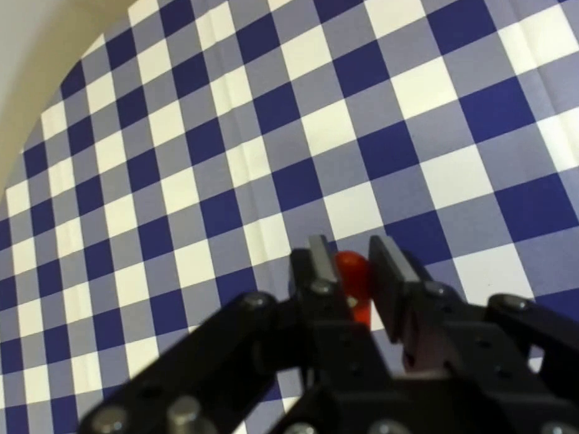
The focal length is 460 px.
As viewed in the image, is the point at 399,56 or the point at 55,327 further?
the point at 55,327

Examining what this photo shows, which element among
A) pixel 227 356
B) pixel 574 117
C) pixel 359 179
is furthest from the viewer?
pixel 359 179

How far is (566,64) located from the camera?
13.83 inches

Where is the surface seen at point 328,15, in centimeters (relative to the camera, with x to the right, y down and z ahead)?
(3.7, -19.3, 43.9)

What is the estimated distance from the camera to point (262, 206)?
1.443 ft

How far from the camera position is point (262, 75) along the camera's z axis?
0.460 metres

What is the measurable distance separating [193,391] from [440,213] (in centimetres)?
31.8

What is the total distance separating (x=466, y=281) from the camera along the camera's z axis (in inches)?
14.12

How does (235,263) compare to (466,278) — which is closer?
(466,278)

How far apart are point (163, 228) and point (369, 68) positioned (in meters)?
0.263

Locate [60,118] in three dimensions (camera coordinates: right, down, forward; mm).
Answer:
(-299, -128, 577)

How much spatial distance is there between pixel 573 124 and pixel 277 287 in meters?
0.266

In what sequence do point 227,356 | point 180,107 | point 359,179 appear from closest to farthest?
1. point 227,356
2. point 359,179
3. point 180,107

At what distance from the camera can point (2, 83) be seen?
63.9cm

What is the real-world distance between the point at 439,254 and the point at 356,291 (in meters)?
0.225

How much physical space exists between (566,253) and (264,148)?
265 mm

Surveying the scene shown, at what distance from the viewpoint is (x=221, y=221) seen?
1.498ft

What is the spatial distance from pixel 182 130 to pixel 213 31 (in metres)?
0.113

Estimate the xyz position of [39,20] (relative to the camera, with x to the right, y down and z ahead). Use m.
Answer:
(-0.386, -0.304, 0.684)

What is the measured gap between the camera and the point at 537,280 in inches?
13.40

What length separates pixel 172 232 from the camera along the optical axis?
47.8 cm

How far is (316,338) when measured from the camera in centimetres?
10.2
